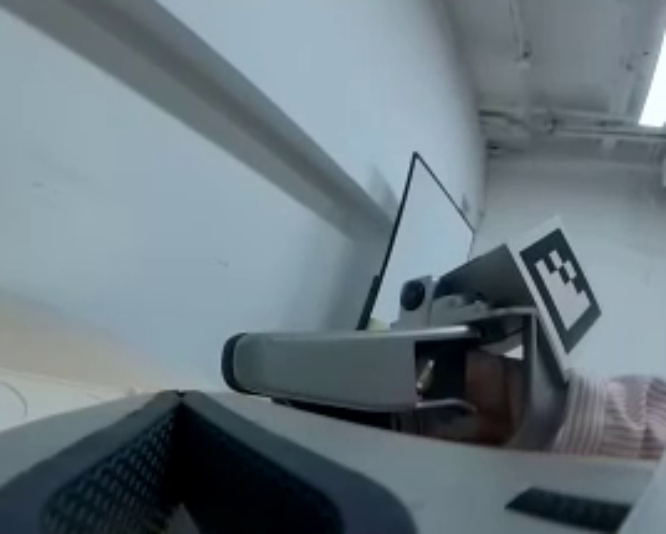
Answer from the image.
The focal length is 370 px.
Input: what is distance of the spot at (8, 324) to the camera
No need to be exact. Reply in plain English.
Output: In camera coordinates, the spot at (8, 324) has a depth of 0.49 meters.
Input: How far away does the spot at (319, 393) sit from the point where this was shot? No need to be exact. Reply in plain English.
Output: Measured from the camera, the spot at (319, 393) is 0.16 meters away.
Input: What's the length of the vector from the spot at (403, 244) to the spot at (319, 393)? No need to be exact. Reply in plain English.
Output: The distance separating the spot at (403, 244) and the spot at (319, 393) is roughly 1.49 meters.
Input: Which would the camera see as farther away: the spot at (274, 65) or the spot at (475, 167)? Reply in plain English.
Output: Measured from the camera, the farther of the spot at (274, 65) and the spot at (475, 167) is the spot at (475, 167).
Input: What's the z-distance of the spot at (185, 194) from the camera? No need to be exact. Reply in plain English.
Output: The spot at (185, 194) has a depth from the camera of 0.97 meters.
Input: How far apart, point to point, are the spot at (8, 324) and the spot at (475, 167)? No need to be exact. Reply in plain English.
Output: The distance separating the spot at (8, 324) and the spot at (475, 167) is roughly 3.58 meters.
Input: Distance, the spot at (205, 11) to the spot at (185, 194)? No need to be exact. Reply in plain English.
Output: As the crow flies, the spot at (205, 11) to the spot at (185, 194) is 0.50 meters.
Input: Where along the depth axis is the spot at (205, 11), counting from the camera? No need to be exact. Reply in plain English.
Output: In camera coordinates, the spot at (205, 11) has a depth of 0.71 meters.
